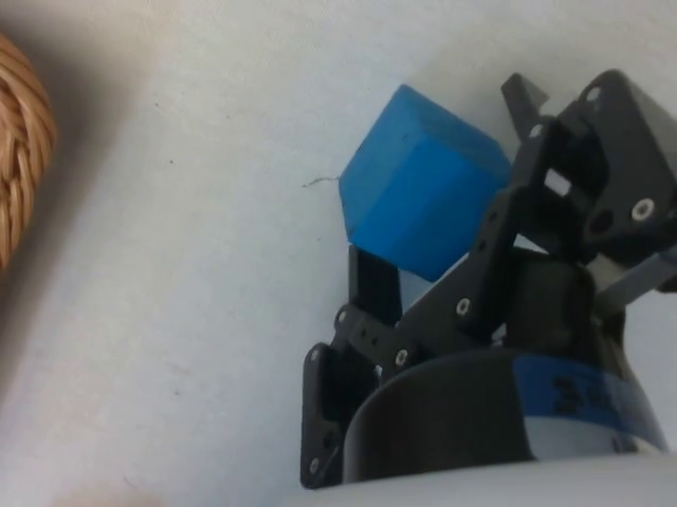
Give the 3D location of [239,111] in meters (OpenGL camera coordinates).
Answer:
(-0.040, 0.062, -0.257)

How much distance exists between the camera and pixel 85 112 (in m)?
0.253

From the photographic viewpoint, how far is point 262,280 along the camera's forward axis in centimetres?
30.6

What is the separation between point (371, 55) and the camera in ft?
0.815

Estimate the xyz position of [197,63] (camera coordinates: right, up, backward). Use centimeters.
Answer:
(-5.4, 7.7, -24.6)

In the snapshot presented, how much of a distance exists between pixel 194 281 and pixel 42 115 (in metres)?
0.125

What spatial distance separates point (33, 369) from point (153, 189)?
4.96 inches

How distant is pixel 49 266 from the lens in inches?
11.55

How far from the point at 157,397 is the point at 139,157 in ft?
0.463

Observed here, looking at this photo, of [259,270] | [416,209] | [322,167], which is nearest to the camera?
[416,209]

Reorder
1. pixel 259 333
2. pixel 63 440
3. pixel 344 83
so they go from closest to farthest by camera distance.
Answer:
pixel 344 83 < pixel 259 333 < pixel 63 440

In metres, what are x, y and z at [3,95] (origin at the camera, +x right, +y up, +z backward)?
(-0.096, 0.049, -0.186)

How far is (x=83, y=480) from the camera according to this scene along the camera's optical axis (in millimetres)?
381

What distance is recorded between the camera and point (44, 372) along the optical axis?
1.083 feet

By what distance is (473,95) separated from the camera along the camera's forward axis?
0.854 ft

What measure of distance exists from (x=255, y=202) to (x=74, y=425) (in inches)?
6.84

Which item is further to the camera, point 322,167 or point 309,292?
point 309,292

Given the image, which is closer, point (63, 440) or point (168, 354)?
point (168, 354)

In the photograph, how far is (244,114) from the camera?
0.847 ft

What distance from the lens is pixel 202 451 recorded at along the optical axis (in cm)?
37.3

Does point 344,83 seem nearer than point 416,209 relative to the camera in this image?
No

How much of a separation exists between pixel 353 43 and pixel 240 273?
11.7cm
